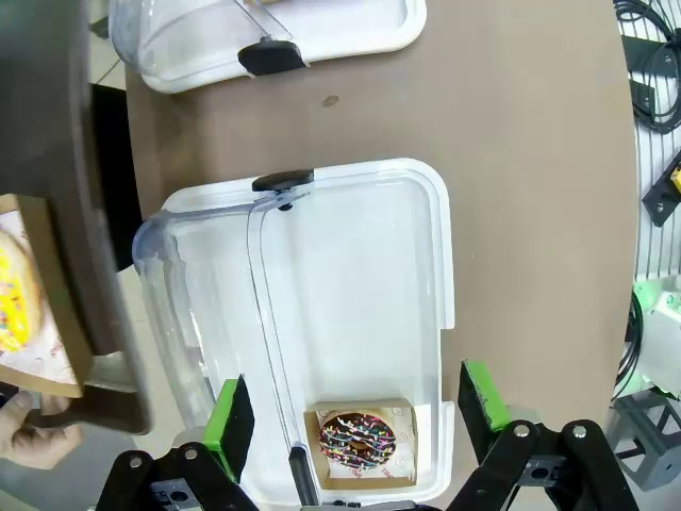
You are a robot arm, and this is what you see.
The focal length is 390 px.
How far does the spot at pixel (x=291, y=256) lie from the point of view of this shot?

I'd say 16.0 in.

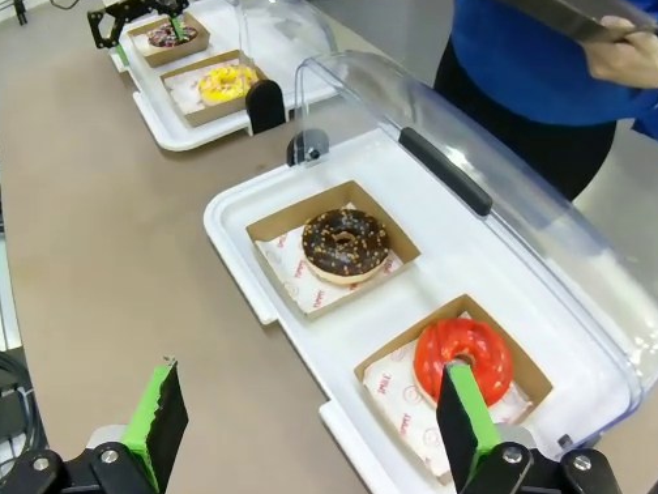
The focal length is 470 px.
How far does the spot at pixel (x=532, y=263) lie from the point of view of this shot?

I'd say 11.8 in.

